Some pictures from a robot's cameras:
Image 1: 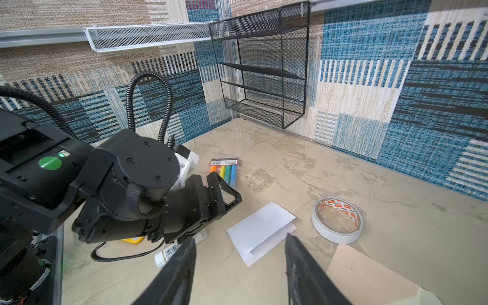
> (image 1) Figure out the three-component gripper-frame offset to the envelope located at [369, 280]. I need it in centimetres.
right by 20.8 centimeters, down by 21.0 centimeters and forward by 9.4 centimeters
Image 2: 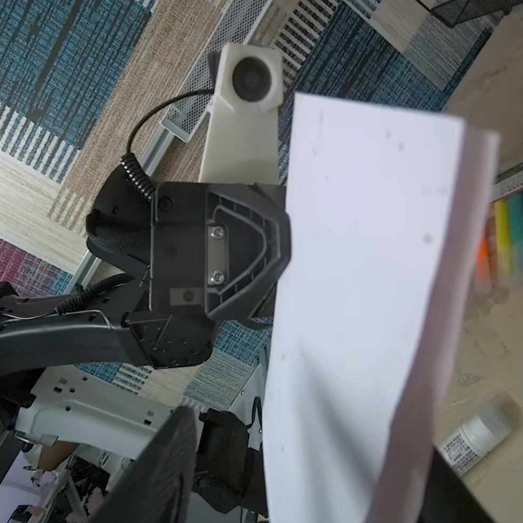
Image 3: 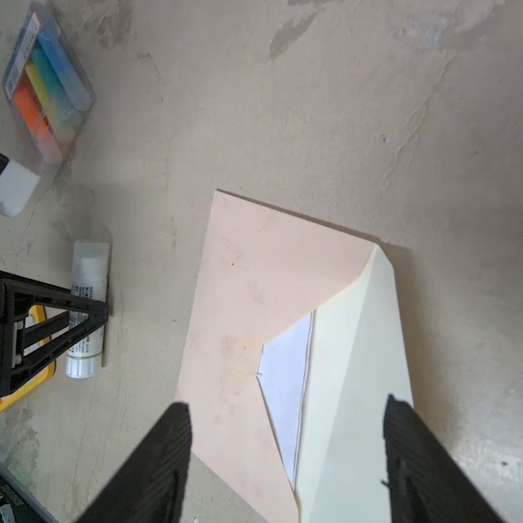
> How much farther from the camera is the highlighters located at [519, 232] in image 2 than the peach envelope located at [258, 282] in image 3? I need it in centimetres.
14.7 centimeters
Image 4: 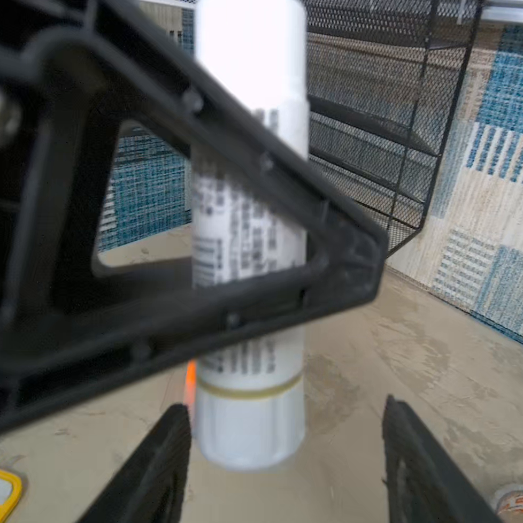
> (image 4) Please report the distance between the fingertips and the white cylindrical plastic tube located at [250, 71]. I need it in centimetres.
8.2 centimeters
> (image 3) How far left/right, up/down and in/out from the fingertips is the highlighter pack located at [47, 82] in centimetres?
left by 21.9 centimeters, up by 4.4 centimeters and forward by 29.3 centimeters
